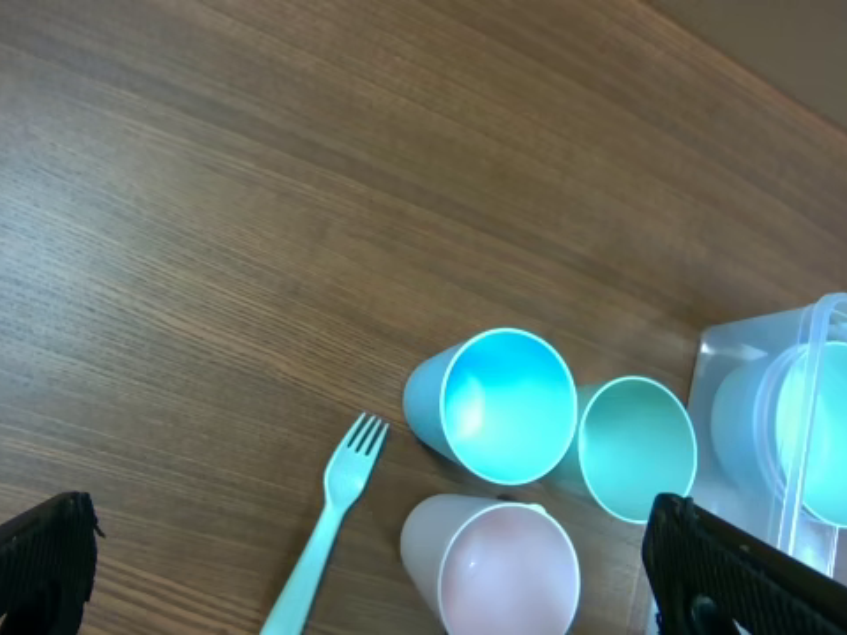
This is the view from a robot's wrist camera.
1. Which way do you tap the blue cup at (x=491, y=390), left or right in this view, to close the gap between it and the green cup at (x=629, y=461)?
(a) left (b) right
b
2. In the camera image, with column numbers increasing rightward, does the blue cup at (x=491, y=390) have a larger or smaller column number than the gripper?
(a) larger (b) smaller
a
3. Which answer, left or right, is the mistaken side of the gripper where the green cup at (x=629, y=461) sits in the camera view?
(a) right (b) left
b
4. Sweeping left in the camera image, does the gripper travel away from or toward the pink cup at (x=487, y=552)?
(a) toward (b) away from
b
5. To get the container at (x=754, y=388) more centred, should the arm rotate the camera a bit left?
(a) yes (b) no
b
